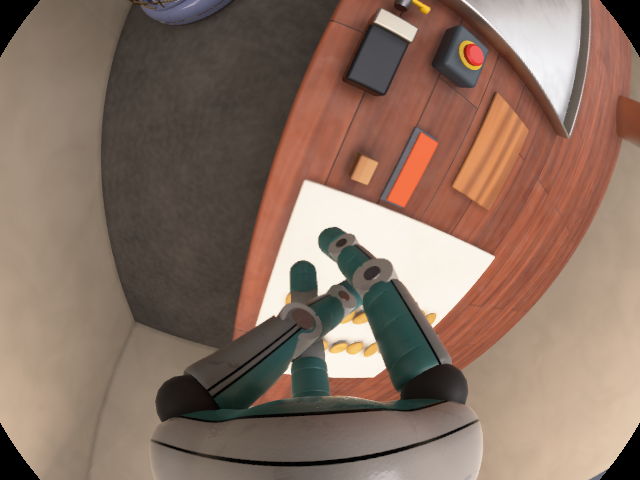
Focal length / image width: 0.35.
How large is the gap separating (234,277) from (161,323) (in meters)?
1.233

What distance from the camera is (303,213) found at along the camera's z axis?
1.198 ft

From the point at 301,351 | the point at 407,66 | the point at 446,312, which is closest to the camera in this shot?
the point at 301,351

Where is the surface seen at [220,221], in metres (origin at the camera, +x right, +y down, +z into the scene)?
(-0.596, -0.111, 1.237)

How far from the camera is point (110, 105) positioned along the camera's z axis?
0.712m

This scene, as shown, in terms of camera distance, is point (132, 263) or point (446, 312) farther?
point (132, 263)

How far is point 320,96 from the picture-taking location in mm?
271

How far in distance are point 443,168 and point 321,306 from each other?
0.371 meters

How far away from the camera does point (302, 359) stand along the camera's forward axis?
0.101 m

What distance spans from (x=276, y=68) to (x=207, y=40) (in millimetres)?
407

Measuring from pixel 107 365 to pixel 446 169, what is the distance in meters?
2.671

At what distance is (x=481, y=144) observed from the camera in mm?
308

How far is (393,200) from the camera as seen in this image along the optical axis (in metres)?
0.360

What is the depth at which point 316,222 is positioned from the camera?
1.236ft

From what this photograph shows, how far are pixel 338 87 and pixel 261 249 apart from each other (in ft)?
1.008

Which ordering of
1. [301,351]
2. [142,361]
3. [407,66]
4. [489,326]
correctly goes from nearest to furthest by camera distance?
1. [301,351]
2. [407,66]
3. [489,326]
4. [142,361]

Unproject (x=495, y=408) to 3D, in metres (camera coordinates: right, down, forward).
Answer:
(1.661, 1.595, 1.186)

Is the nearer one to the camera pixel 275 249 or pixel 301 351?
pixel 301 351

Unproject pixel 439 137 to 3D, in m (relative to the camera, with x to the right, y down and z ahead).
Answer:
(0.203, -0.174, 0.311)

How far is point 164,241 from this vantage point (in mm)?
1270

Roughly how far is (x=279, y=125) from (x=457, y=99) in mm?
888

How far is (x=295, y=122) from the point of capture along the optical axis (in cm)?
28.9
